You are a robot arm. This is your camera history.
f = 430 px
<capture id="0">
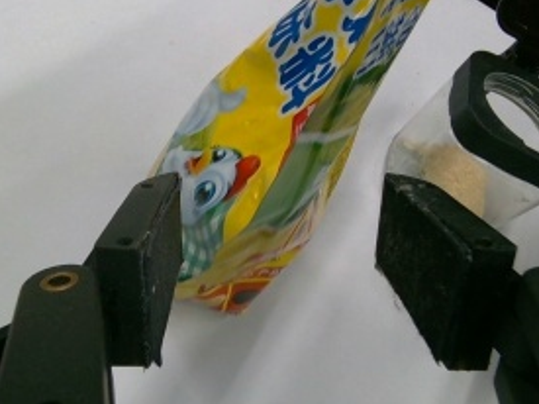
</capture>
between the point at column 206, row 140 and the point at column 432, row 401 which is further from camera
the point at column 432, row 401

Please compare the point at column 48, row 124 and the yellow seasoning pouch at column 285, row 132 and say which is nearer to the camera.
the yellow seasoning pouch at column 285, row 132

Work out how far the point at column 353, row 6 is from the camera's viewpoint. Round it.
5 in

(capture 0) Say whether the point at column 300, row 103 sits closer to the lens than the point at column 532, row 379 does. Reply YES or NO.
NO

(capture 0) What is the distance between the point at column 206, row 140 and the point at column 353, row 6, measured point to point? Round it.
2 in

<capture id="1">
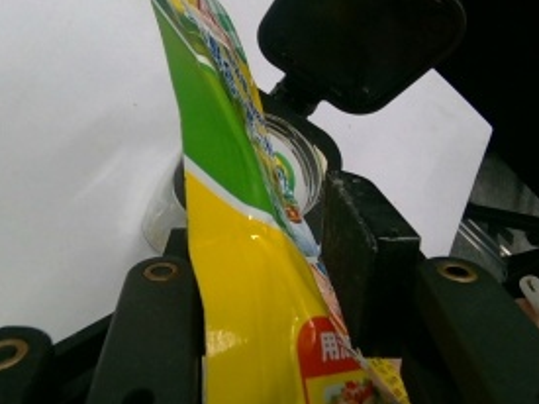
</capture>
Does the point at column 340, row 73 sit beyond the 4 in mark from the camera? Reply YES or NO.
YES

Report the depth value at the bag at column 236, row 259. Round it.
3 in

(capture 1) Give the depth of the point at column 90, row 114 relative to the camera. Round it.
10 in

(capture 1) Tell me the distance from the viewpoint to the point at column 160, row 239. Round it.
9 in

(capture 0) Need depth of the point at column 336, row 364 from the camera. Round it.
8 in

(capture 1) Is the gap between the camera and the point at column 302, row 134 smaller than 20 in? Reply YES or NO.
YES

